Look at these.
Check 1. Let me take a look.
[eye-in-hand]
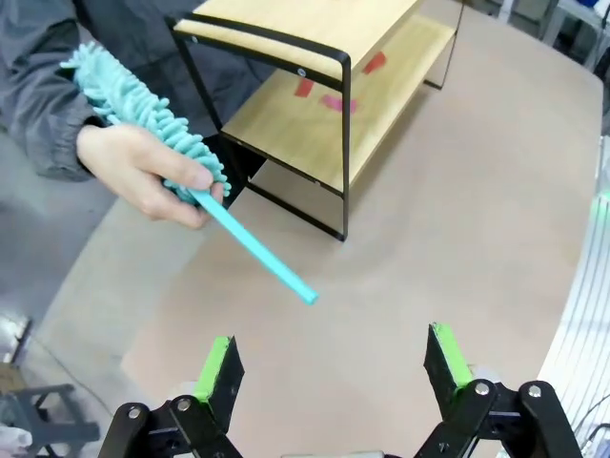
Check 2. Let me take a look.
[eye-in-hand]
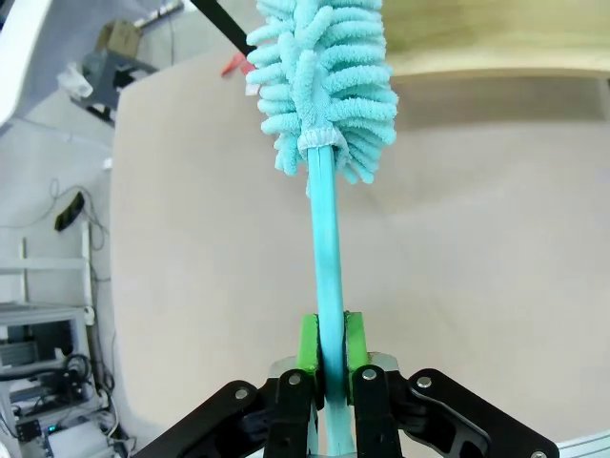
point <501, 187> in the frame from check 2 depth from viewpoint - 0.35 m
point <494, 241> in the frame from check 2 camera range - 0.35 m
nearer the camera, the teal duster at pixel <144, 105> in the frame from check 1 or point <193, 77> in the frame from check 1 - The teal duster at pixel <144, 105> in the frame from check 1
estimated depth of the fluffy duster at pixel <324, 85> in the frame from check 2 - 0.12 m
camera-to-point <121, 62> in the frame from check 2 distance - 1.39 m
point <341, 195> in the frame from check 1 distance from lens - 0.41 m
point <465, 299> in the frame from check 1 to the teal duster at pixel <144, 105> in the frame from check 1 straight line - 0.50 m
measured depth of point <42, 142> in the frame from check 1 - 0.27 m
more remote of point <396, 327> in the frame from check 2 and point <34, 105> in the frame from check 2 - Point <34, 105> in the frame from check 2
